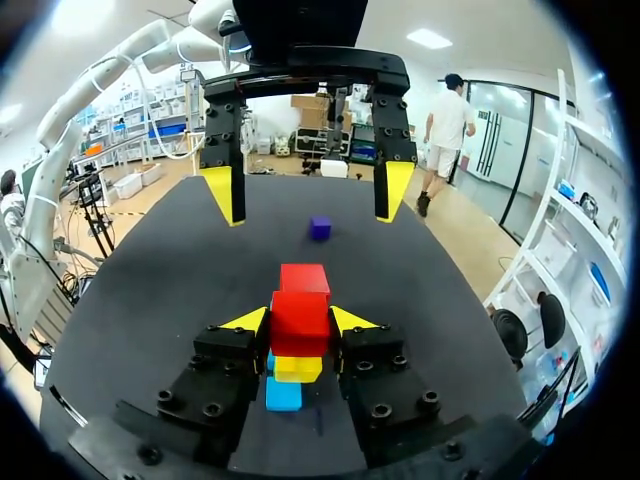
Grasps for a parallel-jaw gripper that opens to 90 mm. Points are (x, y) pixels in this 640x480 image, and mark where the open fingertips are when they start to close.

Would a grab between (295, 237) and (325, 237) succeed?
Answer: No

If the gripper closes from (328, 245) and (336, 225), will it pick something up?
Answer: No

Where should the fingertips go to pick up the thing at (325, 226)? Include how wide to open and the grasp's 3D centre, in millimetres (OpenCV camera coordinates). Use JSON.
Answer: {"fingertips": [[305, 231], [333, 231]], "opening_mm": 52, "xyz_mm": [23, -4, 384]}

